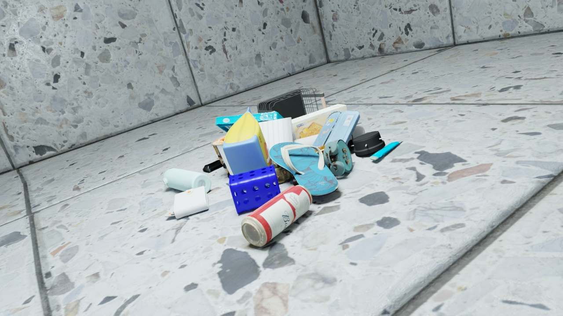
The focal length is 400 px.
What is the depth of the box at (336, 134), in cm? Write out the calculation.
Endpoints: (344, 110), (322, 149)
Physical span ≈ 13.4 cm
Span in the image = √((344 - 322)² + (149 - 110)²) = 45 px
Distance from the camera = focal length · physical span / span in the image = 400 · 13.4 / 45 = 119.1 cm
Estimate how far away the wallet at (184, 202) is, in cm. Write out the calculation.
Endpoints: (165, 215), (208, 201)
Physical span ≈ 12.1 cm
Span in the image = √((208 - 165)² + (215 - 201)²) = 45 px
Distance from the camera = focal length · physical span / span in the image = 400 · 12.1 / 45 = 107.6 cm
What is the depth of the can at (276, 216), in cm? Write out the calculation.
Endpoints: (245, 239), (307, 189)
Physical span ≈ 16.6 cm
Span in the image = √((307 - 245)² + (239 - 189)²) = 80 px
Distance from the camera = focal length · physical span / span in the image = 400 · 16.6 / 80 = 83.0 cm
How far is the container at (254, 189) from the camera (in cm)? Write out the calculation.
Endpoints: (231, 195), (278, 183)
Physical span ≈ 11.9 cm
Span in the image = √((278 - 231)² + (195 - 183)²) = 49 px
Distance from the camera = focal length · physical span / span in the image = 400 · 11.9 / 49 = 97.1 cm
